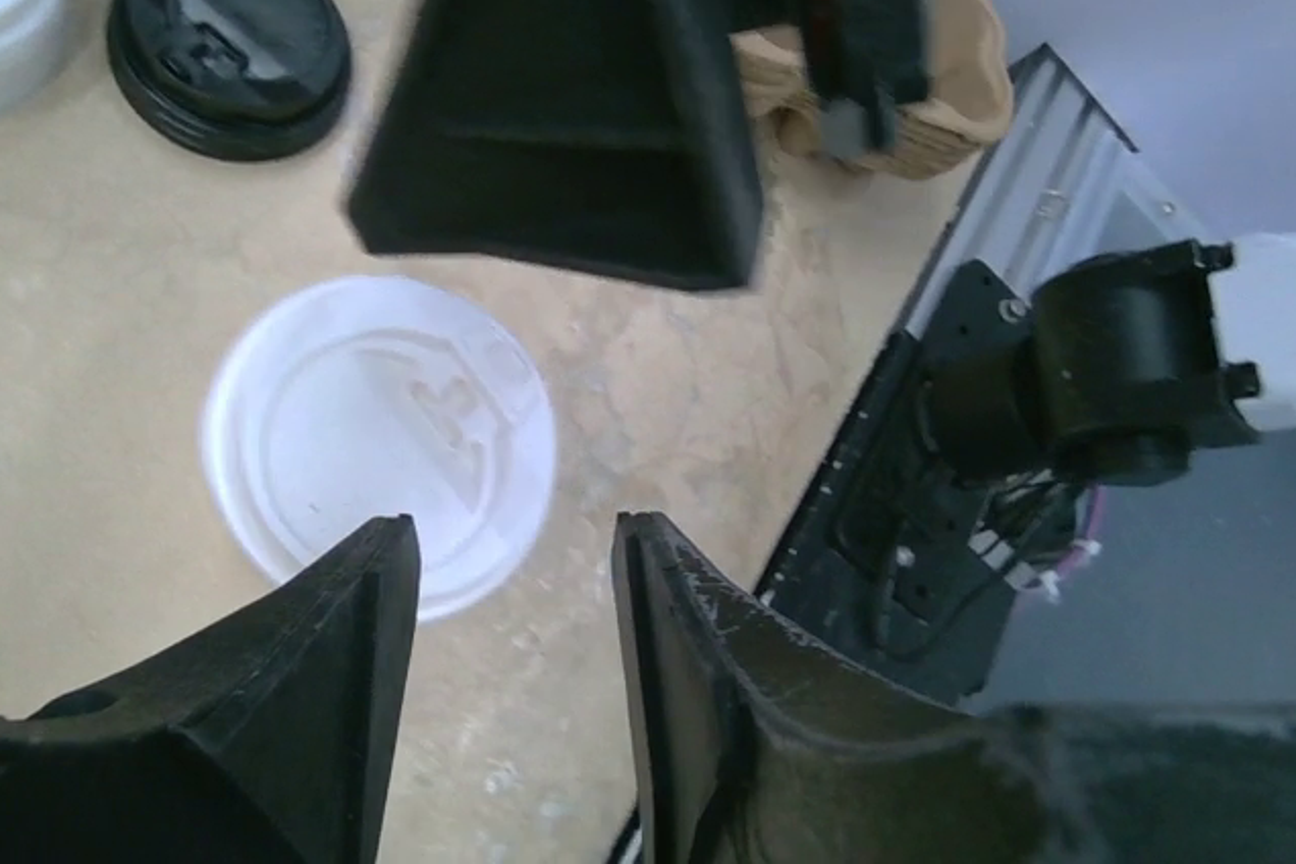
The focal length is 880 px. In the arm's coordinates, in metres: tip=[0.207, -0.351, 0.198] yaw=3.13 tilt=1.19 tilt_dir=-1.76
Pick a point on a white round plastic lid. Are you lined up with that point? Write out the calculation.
White round plastic lid: pixel (382, 406)
Where the gripper would land if lowered vertically: (330, 603)
Gap right in the picture ≈ -0.010 m (measured in the arm's xy plane; from this camera angle, the point appears right of the landing spot)
Gap up in the picture ≈ 0.039 m
Picture right, in the arm's axes = (cos(yaw), sin(yaw)) = (cos(3.13), sin(3.13)) = (-1.000, 0.012)
Picture up, in the arm's axes = (-sin(yaw), cos(yaw)) = (-0.012, -1.000)
Move = gap right × picture right + gap up × picture up = -0.010 × (-1.000, 0.012) + 0.039 × (-0.012, -1.000) = (0.010, -0.039) m
Goal = tip + move = (0.207, -0.351) + (0.010, -0.039) = (0.217, -0.390) m
Length of the move = √(0.010² + (-0.039)²) = 0.040 m
Lined up (within 0.02 m)? 0.040 ≥ 0.02, so no
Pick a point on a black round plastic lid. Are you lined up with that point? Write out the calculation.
Black round plastic lid: pixel (231, 58)
Where the gripper would land if lowered vertically: (330, 603)
Gap right in the picture ≈ -0.058 m
Gap up in the picture ≈ 0.193 m
Picture right, in the arm's axes = (cos(yaw), sin(yaw)) = (cos(3.13), sin(3.13)) = (-1.000, 0.012)
Picture up, in the arm's axes = (-sin(yaw), cos(yaw)) = (-0.012, -1.000)
Move = gap right × picture right + gap up × picture up = -0.058 × (-1.000, 0.012) + 0.193 × (-0.012, -1.000) = (0.056, -0.194) m
Goal = tip + move = (0.207, -0.351) + (0.056, -0.194) = (0.263, -0.545) m
Length of the move = √(0.056² + (-0.194)²) = 0.202 m
Lined up (within 0.02 m)? 0.202 ≥ 0.02, so no
